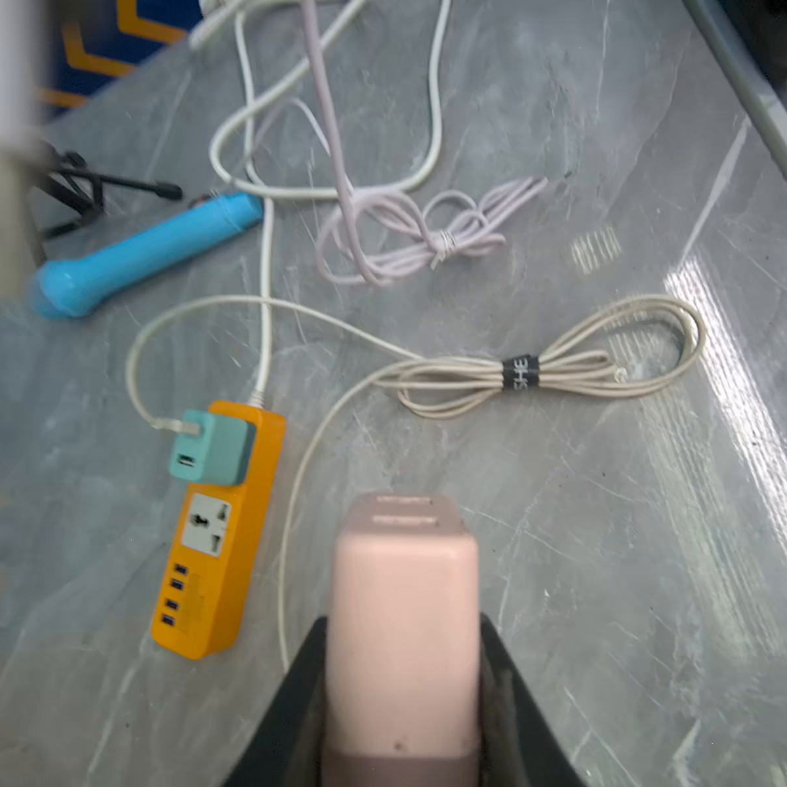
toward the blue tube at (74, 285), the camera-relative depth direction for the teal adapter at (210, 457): farther
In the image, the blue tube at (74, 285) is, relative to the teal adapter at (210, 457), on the left.
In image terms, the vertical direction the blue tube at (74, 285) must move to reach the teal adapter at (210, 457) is down.
